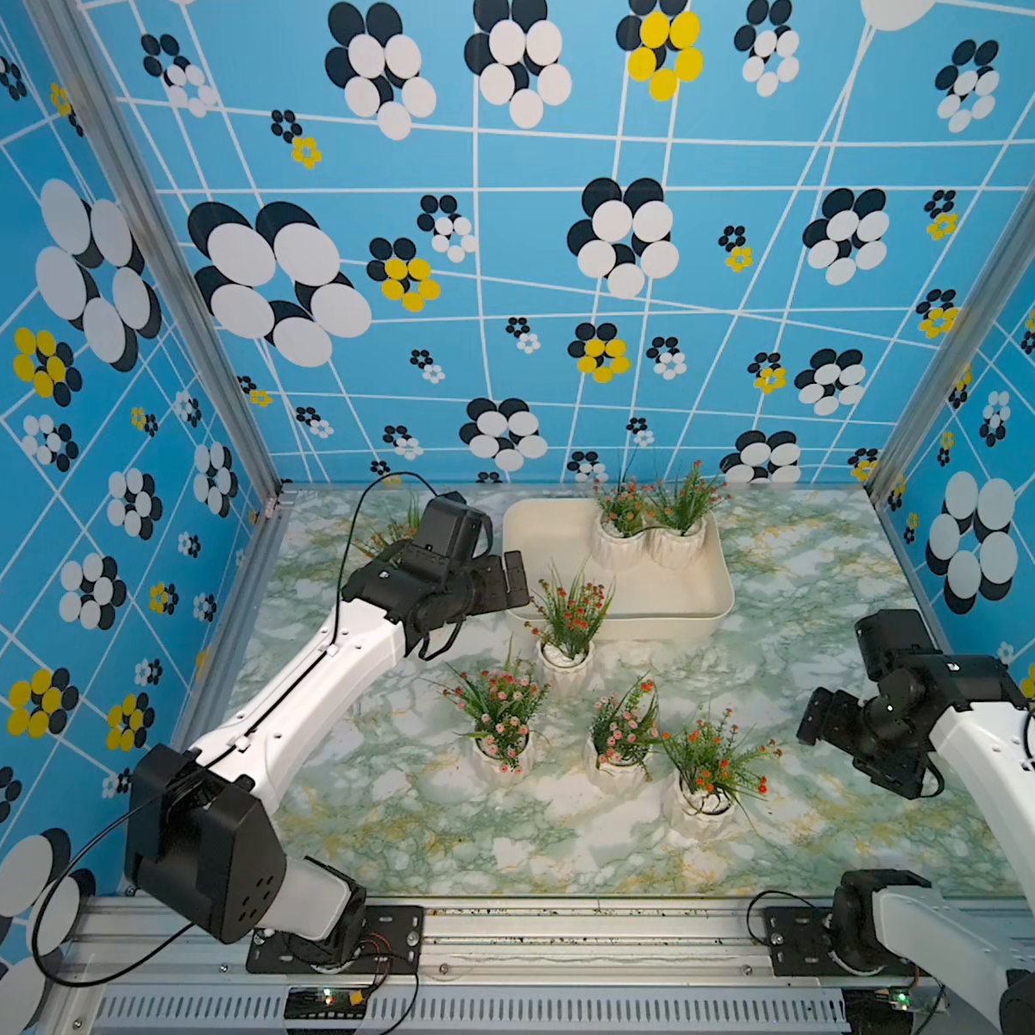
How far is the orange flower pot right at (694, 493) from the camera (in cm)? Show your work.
Opposite edges: (669, 511), (720, 475)
True size ≈ 10.6 cm
Size in the image = sqrt((720 - 669)^2 + (511 - 475)^2) = 62 px
Focal length ≈ 630 px
Distance = focal length * true size / size in the image = 630 * 10.6 / 62 = 107.7 cm
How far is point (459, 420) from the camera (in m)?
1.16
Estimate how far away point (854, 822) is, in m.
0.84
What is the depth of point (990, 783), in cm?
48.7
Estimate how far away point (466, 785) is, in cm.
87.5
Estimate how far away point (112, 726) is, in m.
0.83
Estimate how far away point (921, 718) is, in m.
0.56
